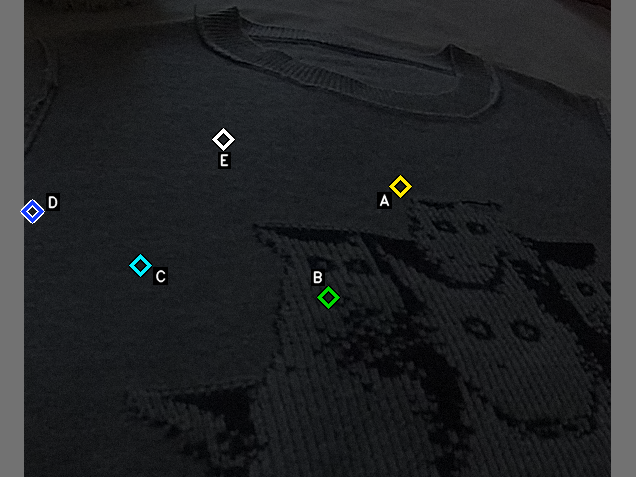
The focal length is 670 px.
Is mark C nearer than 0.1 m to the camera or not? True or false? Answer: false
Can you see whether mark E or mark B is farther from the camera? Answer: mark E
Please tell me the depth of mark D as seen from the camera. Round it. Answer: 0.22 m
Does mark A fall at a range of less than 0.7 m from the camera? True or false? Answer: true
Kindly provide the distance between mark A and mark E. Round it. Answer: 0.08 m
